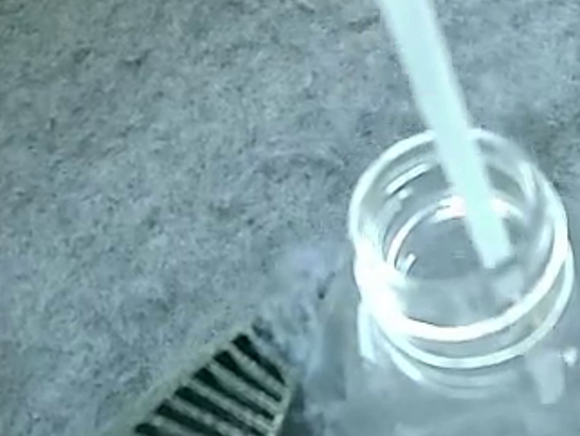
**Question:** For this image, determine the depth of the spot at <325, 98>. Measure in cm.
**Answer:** 27.6 cm

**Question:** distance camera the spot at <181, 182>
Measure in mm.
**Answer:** 278 mm

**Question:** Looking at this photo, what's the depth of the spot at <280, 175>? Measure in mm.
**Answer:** 267 mm

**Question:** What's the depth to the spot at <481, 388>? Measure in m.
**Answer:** 0.109 m

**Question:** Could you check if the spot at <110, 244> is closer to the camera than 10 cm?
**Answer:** no

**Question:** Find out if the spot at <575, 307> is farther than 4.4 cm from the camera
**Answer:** yes

